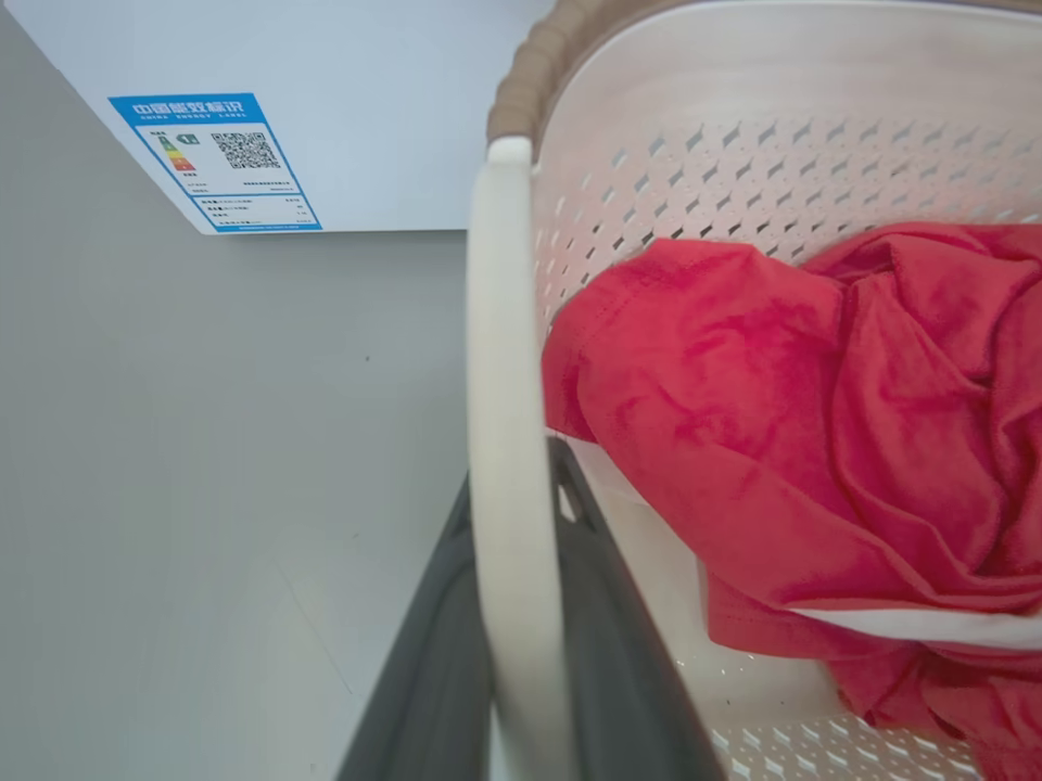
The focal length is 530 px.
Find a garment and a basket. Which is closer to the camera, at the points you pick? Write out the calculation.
Garment: at (900, 415), depth ≈ 18.7 cm
Basket: at (770, 123), depth ≈ 16.3 cm
Comparison: 16.3 < 18.7
Answer: basket
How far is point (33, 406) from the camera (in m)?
0.226
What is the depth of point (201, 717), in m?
0.203
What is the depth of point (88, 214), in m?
0.247
